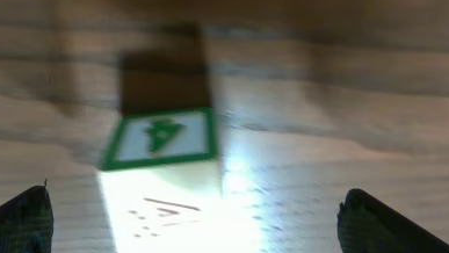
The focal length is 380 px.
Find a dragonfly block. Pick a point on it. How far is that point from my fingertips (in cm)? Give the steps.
Where the fingertips would meet: at (193, 208), depth ~ 9.5 cm
Dragonfly block: at (159, 168), depth ~ 8.8 cm
Forward = object depth - fingertip depth = 8.8 - 9.5 = -0.7 cm
Right of the fingertips ~ -0.8 cm
Down from the fingertips ~ -1.2 cm
Straight-line distance = sqrt(forward**2 + right**2 + down**2) = sqrt((-0.7)**2 + (-0.8)**2 + (-1.2)**2) = 1.6 cm
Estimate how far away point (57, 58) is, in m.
0.112
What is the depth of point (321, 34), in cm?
11.0
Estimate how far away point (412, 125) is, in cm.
12.0
